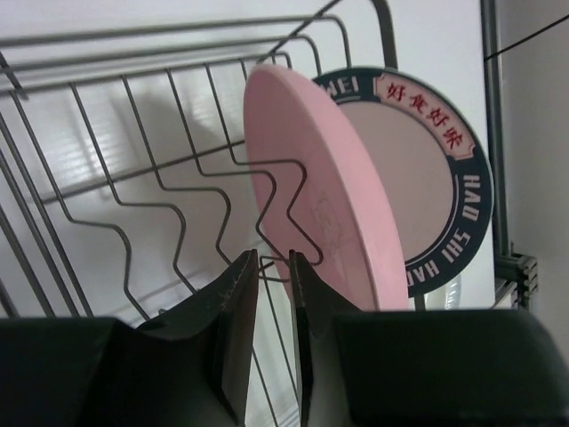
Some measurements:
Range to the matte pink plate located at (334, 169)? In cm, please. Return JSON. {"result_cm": 15.4}
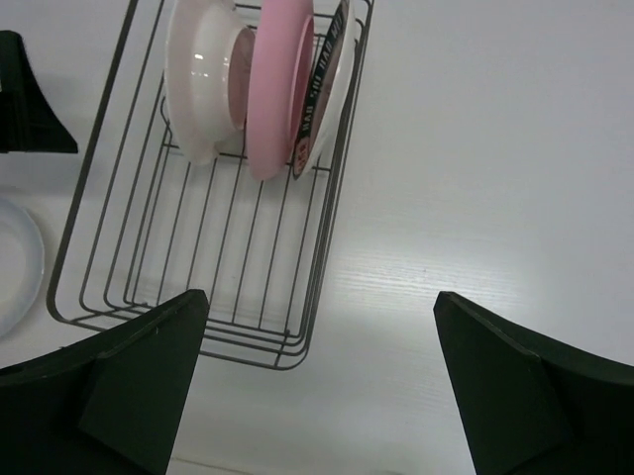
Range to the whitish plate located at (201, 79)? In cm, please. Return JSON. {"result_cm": 32.7}
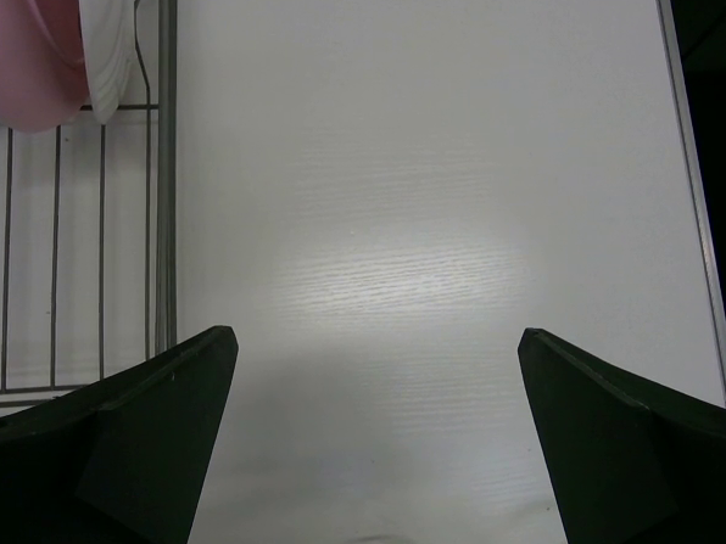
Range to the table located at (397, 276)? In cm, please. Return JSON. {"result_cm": 36.2}
